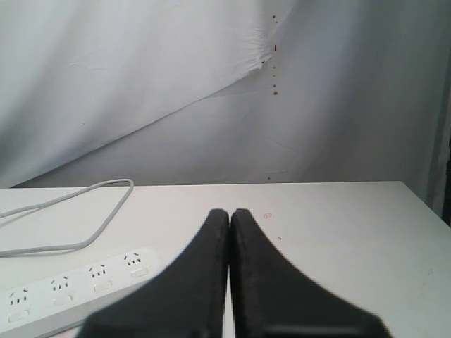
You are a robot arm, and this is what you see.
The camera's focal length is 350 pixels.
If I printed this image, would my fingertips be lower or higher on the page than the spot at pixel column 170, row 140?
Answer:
In the image, the fingertips appear lower than the spot at pixel column 170, row 140.
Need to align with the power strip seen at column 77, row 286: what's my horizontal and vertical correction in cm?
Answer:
17 centimeters left and 20 centimeters down, then it's aligned.
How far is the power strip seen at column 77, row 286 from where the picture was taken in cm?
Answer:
39 centimeters, roughly.
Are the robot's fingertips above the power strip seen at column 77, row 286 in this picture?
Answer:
Yes.
